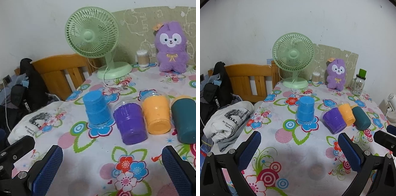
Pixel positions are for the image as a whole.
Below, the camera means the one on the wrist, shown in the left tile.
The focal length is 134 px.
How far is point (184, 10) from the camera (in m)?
0.388
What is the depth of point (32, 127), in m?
0.542
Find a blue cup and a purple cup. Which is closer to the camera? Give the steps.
Blue cup: at (97, 110), depth ~ 33.7 cm
Purple cup: at (131, 125), depth ~ 26.9 cm
Compare the depths: 26.9 < 33.7
Closer to the camera: purple cup
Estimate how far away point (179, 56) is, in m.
0.453
